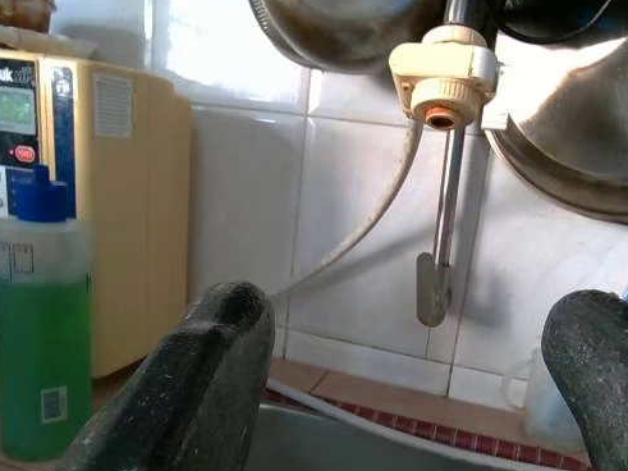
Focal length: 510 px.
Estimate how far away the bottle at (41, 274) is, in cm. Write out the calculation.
Real size ≈ 21.1 cm
Endpoints: (37, 165), (49, 458)
Apparent size = √((49 - 37)² + (458 - 165)²) = 293 px
Depth = focal length · real size / apparent size = 510 · 21.1 / 293 = 36.7 cm
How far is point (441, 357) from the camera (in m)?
0.554
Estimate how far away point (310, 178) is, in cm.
55.1
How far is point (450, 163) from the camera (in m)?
0.482
